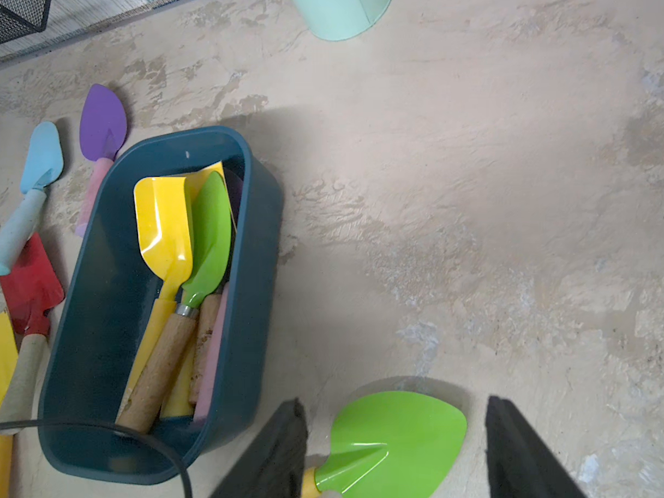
Please tell me the depth of the surface at column 483, row 192 as seen from the camera. Use meters. Number only.
Answer: 0.282
Check whether the distance from the camera to the yellow shovel at column 165, row 224 is below 0.2 meters.
Answer: no
From where the camera is, is the surface at column 195, row 447 the more distant one compared to the dark teal storage box at column 255, row 287?
Answer: no
From the camera, how far is the surface at column 29, row 264, in meters? Number only.
Answer: 0.485
